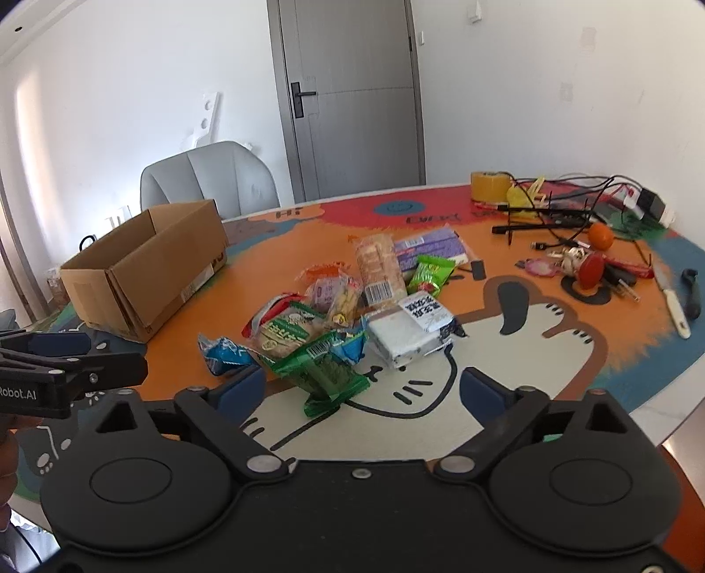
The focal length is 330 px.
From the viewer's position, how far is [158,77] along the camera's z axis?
4.761 ft

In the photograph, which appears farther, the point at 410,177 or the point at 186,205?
the point at 410,177

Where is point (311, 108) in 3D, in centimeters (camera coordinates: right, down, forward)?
(-31.2, -112.2, 179.0)

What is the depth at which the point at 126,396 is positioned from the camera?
73 mm

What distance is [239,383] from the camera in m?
0.11

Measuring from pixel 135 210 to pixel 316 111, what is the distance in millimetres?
1420

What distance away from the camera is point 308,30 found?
1.52 m

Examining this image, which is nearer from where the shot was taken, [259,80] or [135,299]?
[135,299]

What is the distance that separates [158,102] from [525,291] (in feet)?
7.38

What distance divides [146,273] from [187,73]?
1970mm

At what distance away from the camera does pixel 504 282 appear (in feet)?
1.16

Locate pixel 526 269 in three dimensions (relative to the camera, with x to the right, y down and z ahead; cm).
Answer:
(20.2, -2.6, 36.8)

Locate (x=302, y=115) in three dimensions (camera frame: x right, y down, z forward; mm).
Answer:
(-364, -1080, 1804)

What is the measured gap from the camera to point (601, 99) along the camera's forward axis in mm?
564

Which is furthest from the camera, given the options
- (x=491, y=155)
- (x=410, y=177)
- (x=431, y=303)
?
(x=410, y=177)

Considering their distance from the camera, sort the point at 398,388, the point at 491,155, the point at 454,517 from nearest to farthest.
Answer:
the point at 454,517 < the point at 398,388 < the point at 491,155

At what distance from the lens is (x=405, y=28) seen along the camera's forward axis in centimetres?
158.7

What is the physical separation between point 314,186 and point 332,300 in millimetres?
1888

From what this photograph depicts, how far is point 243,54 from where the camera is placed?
4.986ft

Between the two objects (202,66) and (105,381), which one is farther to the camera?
(202,66)

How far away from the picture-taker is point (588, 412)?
0.224 ft

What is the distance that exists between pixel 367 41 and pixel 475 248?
1901 mm

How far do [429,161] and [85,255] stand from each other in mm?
1999
